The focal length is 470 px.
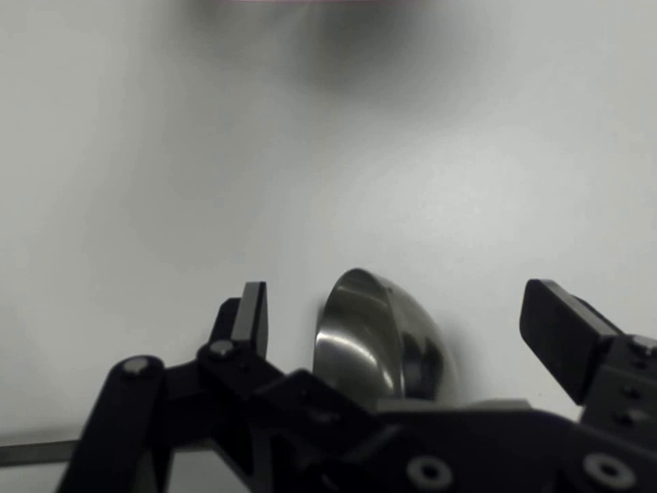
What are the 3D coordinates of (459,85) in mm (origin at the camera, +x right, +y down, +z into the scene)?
(63, -78, 230)

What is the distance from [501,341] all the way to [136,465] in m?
0.173

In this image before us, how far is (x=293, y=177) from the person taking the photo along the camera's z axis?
0.732ft

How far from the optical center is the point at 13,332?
21.2cm

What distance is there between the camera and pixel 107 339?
0.211 metres

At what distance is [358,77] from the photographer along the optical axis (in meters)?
0.231

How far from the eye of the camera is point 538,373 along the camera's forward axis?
210 millimetres

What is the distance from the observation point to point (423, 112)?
0.749ft

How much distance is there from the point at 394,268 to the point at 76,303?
149 millimetres

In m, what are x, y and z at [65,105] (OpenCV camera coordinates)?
(-0.132, -0.071, 0.228)

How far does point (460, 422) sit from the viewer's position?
0.089m

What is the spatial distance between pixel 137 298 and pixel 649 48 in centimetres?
27.1

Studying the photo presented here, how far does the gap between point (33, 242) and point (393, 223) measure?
0.563 feet

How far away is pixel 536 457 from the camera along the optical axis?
8.1cm

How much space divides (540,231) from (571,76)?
78mm

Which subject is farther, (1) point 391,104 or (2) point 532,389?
(1) point 391,104

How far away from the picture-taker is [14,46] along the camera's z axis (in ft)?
0.765

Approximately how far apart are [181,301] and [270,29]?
0.466ft

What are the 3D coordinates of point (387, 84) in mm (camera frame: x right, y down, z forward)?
(29, -79, 230)

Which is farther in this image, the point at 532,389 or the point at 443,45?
the point at 443,45
